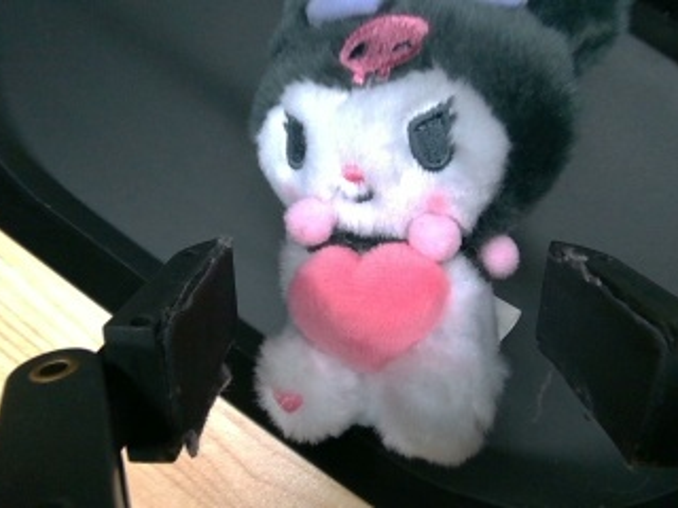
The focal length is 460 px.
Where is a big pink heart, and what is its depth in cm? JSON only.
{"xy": [367, 301], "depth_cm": 8.7}
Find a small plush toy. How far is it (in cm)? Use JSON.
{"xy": [414, 109], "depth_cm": 8.9}
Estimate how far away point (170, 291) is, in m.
0.077
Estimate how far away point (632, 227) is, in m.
0.129
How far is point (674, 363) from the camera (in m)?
0.064
